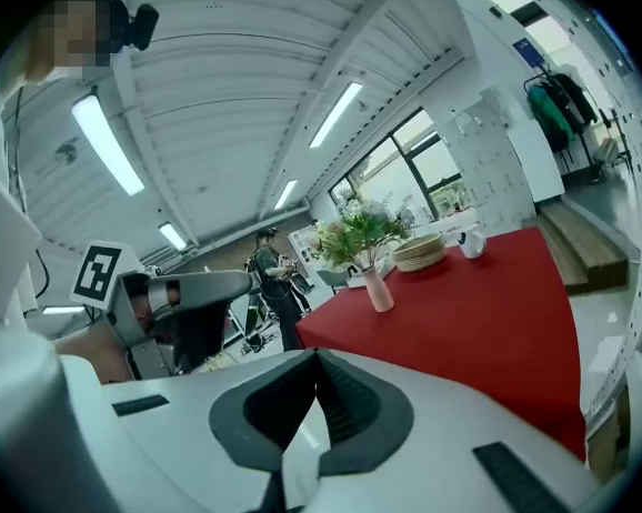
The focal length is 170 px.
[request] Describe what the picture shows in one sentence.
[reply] A fisheye view past a gripper shows a bright indoor room with a cloth-covered table holding a vase of flowers, a stack of plates and a white jug or mug, with a person standing behind it.
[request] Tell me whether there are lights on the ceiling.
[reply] Yes, several long lights.
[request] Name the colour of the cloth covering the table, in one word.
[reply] Red
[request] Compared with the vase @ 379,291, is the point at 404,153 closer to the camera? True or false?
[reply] False.
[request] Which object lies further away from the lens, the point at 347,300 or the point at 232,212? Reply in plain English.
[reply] Probably the point at 232,212.
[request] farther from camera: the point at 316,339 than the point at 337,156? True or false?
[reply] False.
